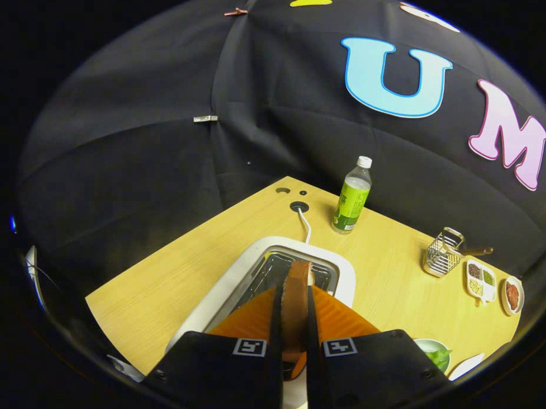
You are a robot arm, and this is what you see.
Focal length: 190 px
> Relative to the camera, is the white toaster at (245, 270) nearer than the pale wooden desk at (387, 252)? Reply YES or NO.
YES
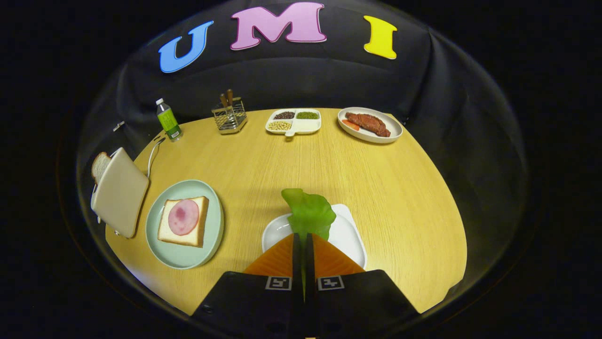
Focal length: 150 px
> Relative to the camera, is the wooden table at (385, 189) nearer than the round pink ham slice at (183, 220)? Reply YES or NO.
NO
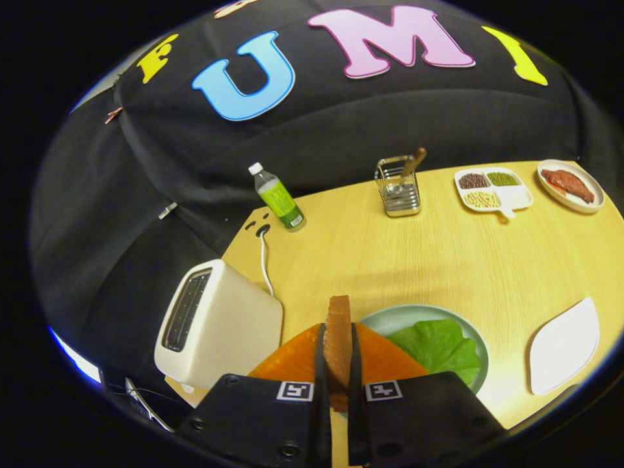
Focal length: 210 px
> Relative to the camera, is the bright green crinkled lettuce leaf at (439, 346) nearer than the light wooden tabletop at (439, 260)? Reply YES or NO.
YES
